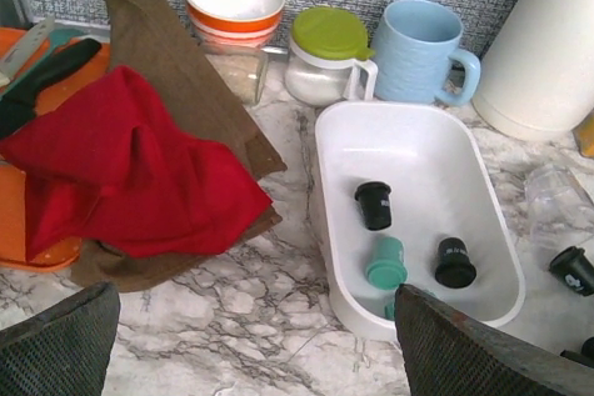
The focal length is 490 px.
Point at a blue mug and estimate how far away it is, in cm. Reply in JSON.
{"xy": [408, 76], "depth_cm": 55.0}
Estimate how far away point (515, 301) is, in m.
0.394
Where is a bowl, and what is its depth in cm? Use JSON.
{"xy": [228, 0], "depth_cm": 58.7}
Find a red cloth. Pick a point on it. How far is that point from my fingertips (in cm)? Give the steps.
Where the fingertips would meet: at (239, 293), depth ≈ 15.0 cm
Red cloth: at (116, 176), depth ≈ 34.2 cm
Ahead = object depth − fingertip depth = 34.2 − 15.0 = 19.2 cm
Right of the fingertips ≈ -9.4 cm
Down from the fingertips ≈ -5.8 cm
Distance = √(ahead² + right² + down²) = √(19.2² + (-9.4)² + (-5.8)²) = 22.2 cm
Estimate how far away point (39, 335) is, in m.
0.099
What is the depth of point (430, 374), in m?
0.120
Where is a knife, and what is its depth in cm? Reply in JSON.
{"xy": [3, 73], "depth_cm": 53.8}
